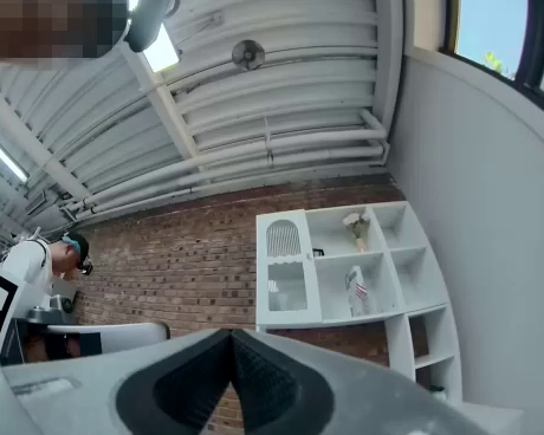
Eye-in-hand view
Operator: How far is it from the spot at x=358, y=287 over to the spot at x=277, y=85? Reply in plain English.
Robot: Roughly 1.79 m.
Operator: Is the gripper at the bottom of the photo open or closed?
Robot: The gripper appears to be closed, as its two dark fingers meet in the middle.
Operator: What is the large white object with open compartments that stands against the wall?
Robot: It is a shelving unit.
Operator: So which is further, the spot at x=358, y=287 or the spot at x=316, y=267? Reply in plain English.
Robot: The spot at x=316, y=267 is further.
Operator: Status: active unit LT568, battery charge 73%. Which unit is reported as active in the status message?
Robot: The active unit is LT568.
Operator: Are the camera and the spot at x=218, y=213 separated by more than 0.84 m?
Robot: Yes
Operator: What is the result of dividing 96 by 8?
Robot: The result of dividing 96 by 8 is 12.
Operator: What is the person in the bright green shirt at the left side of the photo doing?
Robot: The person at the left is wearing a white shirt rather than a bright green one, and appears to be leaning forward with head bowed.
Operator: Of the spot at x=228, y=311 and the spot at x=277, y=85, which sits deeper in the scene? Reply in plain English.
Robot: The spot at x=277, y=85 is the more distant one.
